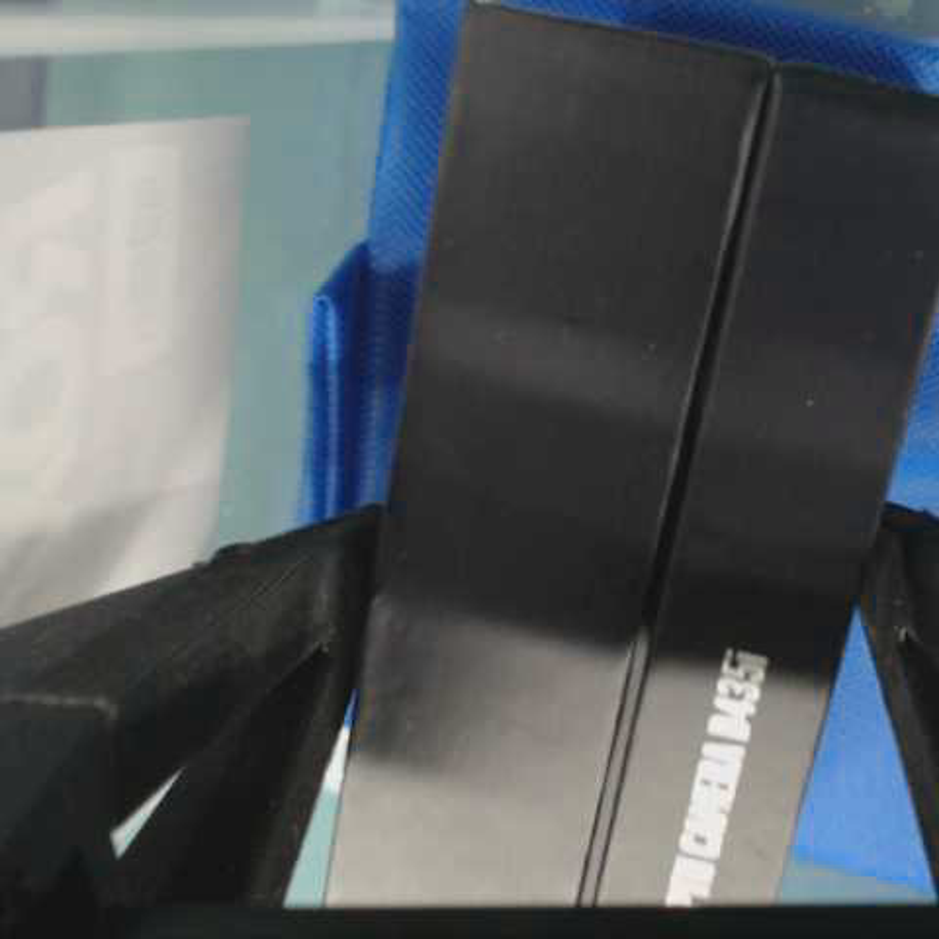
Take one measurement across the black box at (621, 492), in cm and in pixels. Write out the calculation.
True size ≈ 5.1 cm
Endpoints: (398, 454), (874, 537)
Size in pixels = √((874 − 398)² + (537 − 454)²) = 483 px
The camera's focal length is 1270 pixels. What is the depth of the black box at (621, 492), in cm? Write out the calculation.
Distance = focal length × true size ÷ size in pixels = 1270 × 5.1 ÷ 483 = 13.4 cm
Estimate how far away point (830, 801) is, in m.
0.234
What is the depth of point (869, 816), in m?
0.234
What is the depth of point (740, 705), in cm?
13.8
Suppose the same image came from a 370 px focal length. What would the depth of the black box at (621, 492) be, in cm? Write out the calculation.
Distance = focal length × true size ÷ size in pixels = 370 × 5.1 ÷ 483 = 3.9 cm
